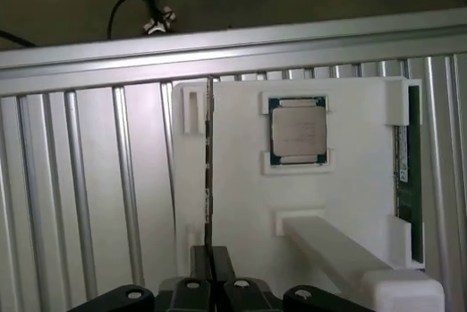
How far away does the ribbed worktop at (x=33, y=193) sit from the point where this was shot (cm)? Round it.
29
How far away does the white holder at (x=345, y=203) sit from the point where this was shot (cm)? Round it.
28
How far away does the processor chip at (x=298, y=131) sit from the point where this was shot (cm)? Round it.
27
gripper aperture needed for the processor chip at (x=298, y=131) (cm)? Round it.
4
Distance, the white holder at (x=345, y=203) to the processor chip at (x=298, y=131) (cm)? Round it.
7
